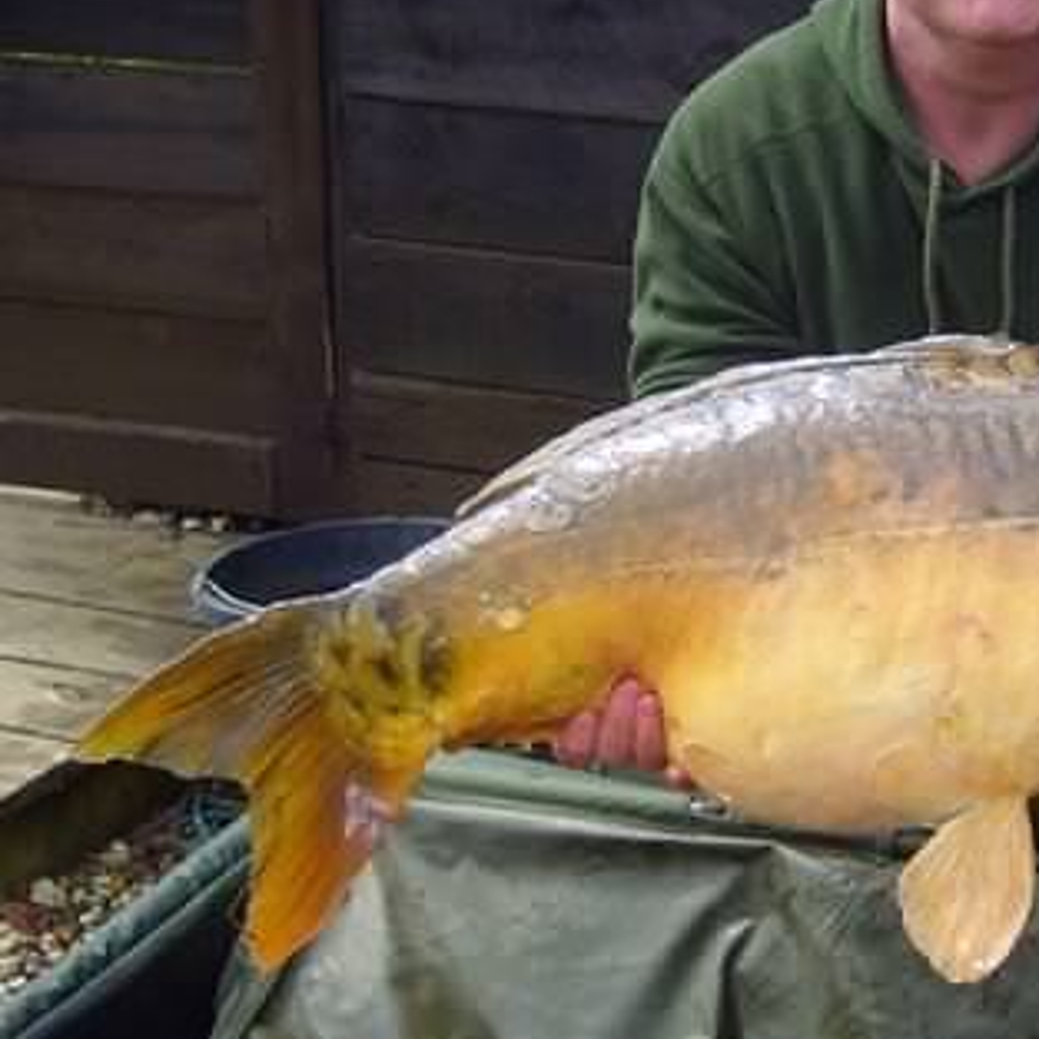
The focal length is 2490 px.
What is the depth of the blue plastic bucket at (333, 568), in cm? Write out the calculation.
Opposite edges: (193, 599), (449, 522)
Actual size ≈ 39.1 cm
Size in the image = sqrt((449 - 193)^2 + (599 - 522)^2) = 267 px
Distance = focal length * actual size / size in the image = 2490 * 39.1 / 267 = 364.6 cm
